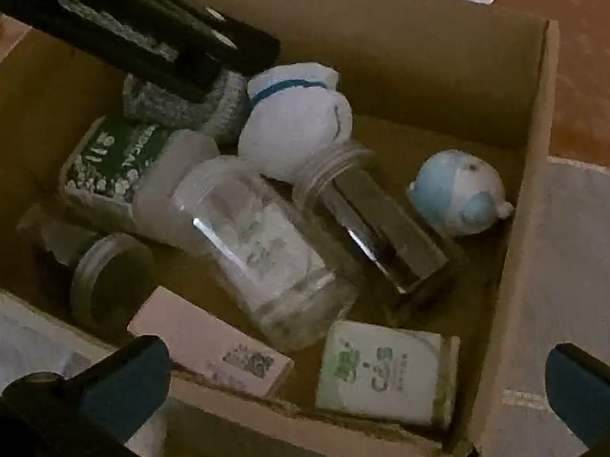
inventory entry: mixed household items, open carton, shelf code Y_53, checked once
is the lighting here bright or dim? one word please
dim
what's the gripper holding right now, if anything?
nothing
I need the actual distance from the blue toy seen at (458, 190) to the grey sock roll seen at (223, 107), not the on-screen one. (Unit: centimetres) Roughly is fine.
15
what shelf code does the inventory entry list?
Y_53
The blue toy seen at (458, 190) width (centimetres)? Roughly is fine.
5
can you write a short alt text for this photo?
an open cardboard box holding clear containers, rolled fabric, small packages and a little round toy.
